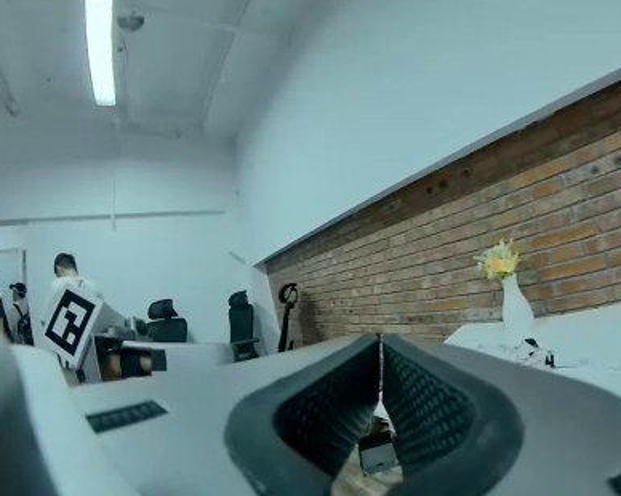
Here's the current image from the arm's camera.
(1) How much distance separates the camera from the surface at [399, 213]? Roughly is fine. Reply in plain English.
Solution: The camera is separated from the surface at [399, 213] by 1120 mm.
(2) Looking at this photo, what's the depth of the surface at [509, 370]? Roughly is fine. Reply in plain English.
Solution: The surface at [509, 370] lies at roughly 64 mm from the camera.
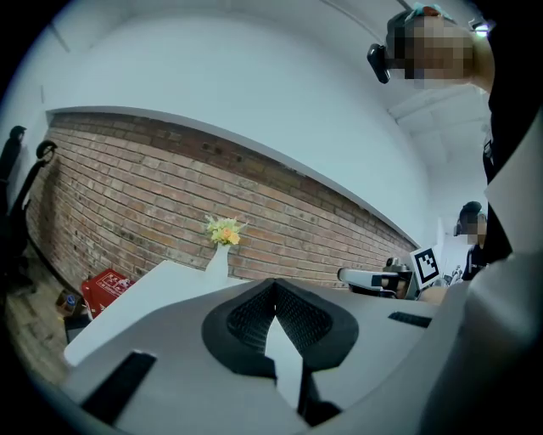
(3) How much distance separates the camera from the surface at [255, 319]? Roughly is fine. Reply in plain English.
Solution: The camera is separated from the surface at [255, 319] by 72 mm.
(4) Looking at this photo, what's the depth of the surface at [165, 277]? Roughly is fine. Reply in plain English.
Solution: The surface at [165, 277] lies at roughly 403 mm from the camera.
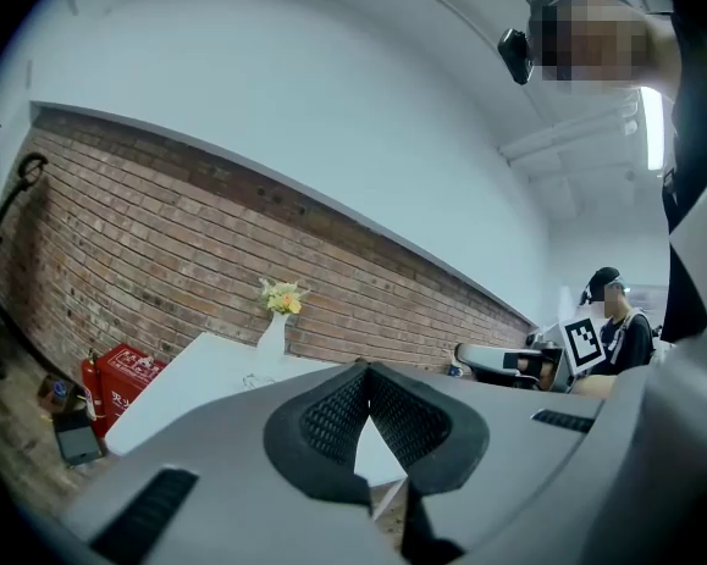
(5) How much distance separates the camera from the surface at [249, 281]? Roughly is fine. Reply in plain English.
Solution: The camera is separated from the surface at [249, 281] by 702 mm.
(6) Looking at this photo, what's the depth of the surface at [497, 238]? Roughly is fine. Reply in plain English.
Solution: The surface at [497, 238] lies at roughly 1148 mm from the camera.
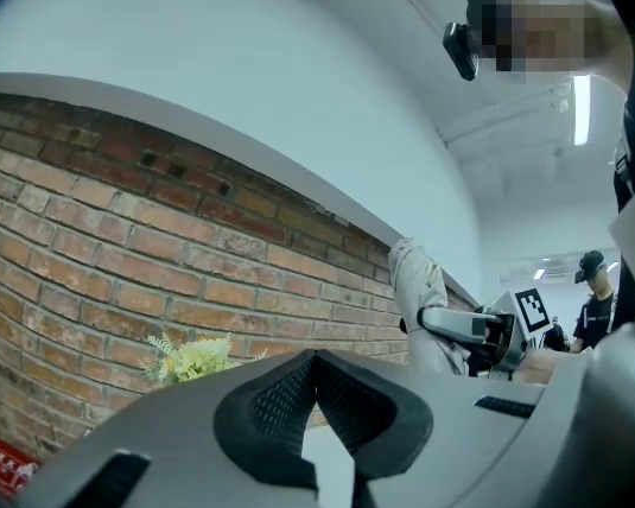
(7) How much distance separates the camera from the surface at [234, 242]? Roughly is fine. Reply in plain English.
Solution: The camera is separated from the surface at [234, 242] by 387 mm.
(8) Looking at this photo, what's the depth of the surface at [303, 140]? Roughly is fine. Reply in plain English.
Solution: The surface at [303, 140] lies at roughly 362 mm from the camera.
